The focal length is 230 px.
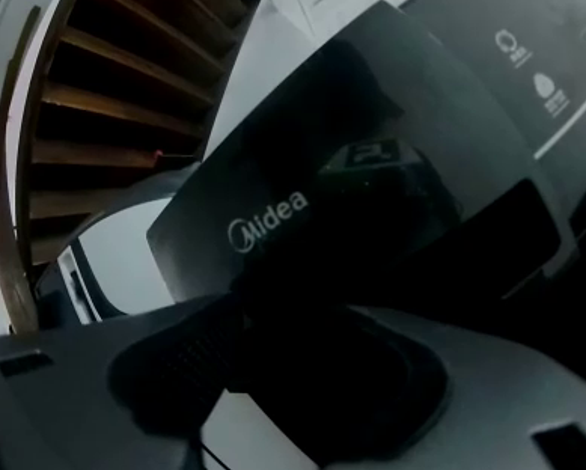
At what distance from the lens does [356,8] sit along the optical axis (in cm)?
184.5

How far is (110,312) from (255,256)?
0.453m

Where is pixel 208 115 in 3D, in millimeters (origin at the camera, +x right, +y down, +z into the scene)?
(-662, -914, 1528)

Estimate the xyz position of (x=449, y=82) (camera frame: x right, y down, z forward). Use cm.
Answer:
(6.6, -5.9, 7.0)

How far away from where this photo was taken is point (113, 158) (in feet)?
3.366

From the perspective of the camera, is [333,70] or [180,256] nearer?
[333,70]

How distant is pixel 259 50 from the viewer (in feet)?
4.546

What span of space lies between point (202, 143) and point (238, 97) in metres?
0.475

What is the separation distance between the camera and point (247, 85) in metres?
1.465

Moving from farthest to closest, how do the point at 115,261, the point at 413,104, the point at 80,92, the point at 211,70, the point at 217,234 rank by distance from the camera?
the point at 211,70
the point at 80,92
the point at 115,261
the point at 217,234
the point at 413,104

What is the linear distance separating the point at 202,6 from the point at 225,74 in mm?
543

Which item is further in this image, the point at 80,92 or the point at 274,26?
the point at 274,26

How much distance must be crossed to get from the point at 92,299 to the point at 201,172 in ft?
1.580

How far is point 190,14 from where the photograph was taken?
90.3 cm

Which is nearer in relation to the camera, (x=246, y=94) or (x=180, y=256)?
(x=180, y=256)

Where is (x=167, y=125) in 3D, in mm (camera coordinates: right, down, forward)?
(-821, -684, 1236)

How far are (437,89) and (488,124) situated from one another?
0.085ft

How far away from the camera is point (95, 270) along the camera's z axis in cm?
37.3

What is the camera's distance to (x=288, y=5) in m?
1.292

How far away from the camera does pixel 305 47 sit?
133.9 cm

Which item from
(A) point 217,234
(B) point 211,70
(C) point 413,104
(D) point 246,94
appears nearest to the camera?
(C) point 413,104

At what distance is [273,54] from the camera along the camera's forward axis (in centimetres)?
138.2

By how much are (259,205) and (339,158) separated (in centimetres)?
4.1
